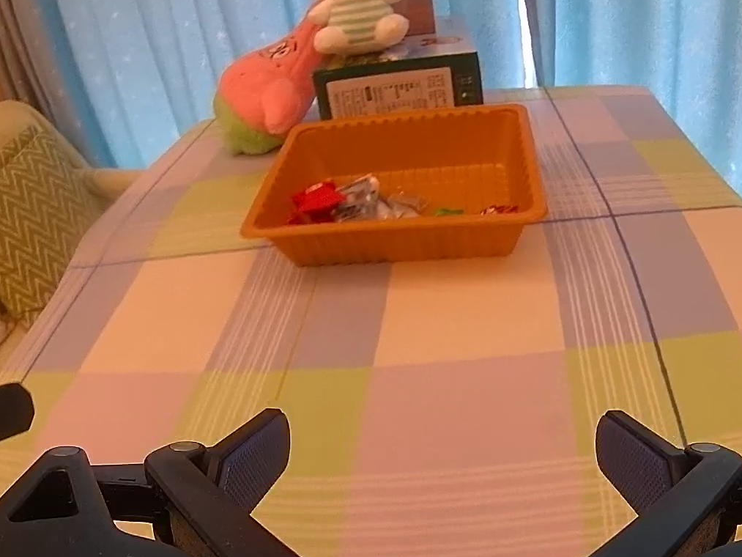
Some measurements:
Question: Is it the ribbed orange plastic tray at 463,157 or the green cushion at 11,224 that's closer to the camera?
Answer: The ribbed orange plastic tray

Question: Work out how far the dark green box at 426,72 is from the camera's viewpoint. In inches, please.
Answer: 25 in

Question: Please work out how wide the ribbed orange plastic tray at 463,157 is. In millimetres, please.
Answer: 273 mm

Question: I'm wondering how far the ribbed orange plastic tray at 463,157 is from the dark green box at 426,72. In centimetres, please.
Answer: 12 cm

